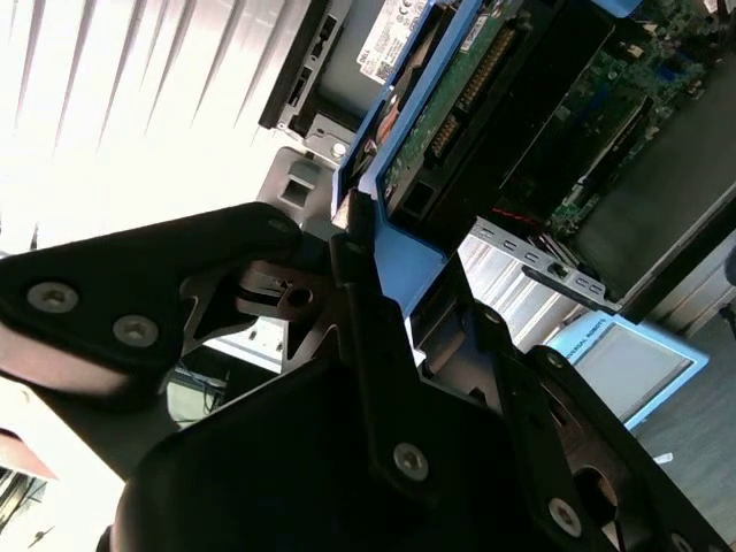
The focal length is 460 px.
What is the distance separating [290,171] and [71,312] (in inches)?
16.08

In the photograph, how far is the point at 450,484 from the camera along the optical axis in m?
0.07

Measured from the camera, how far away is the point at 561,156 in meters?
0.46

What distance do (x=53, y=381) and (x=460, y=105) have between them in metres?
0.11

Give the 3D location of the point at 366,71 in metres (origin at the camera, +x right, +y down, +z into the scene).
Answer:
(0.000, -0.136, 0.305)

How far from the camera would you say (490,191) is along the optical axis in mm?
131

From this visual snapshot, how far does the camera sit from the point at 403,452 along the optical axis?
6.6cm

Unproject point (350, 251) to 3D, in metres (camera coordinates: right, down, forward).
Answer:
(-0.004, -0.005, 0.112)

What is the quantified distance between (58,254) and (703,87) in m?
0.55

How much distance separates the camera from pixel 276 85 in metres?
0.30

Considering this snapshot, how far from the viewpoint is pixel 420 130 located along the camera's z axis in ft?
0.48

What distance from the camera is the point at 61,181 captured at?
19.36 inches

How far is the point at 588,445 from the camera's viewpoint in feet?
0.33

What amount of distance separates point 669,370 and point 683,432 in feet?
5.66

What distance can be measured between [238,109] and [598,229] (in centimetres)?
40.1

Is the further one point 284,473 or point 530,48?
point 530,48

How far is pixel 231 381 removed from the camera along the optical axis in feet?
4.57

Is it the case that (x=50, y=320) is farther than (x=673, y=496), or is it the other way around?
(x=673, y=496)

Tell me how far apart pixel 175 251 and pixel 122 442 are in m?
0.04

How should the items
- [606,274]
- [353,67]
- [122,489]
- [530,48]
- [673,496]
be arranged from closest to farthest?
1. [122,489]
2. [673,496]
3. [530,48]
4. [353,67]
5. [606,274]

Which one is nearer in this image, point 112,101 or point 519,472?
point 519,472

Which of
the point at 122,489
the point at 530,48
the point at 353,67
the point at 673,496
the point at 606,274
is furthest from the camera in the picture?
the point at 606,274

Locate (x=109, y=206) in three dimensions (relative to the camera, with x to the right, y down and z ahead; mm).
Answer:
(-289, -76, 508)
